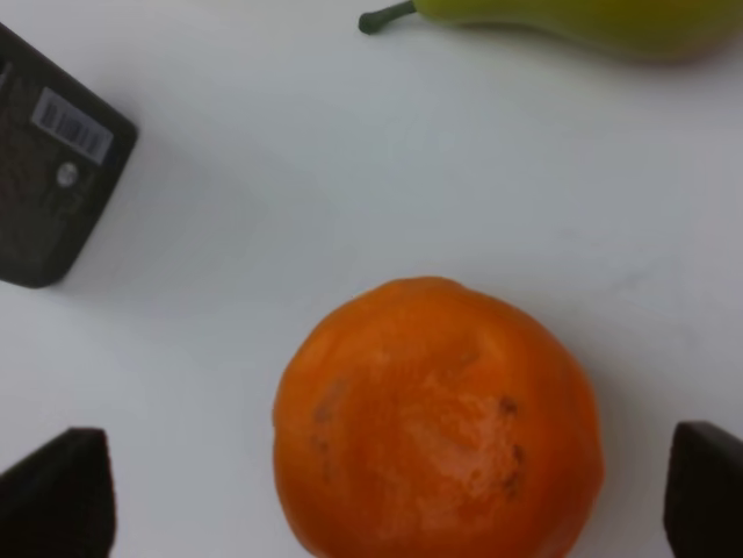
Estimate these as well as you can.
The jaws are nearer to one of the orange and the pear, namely the orange.
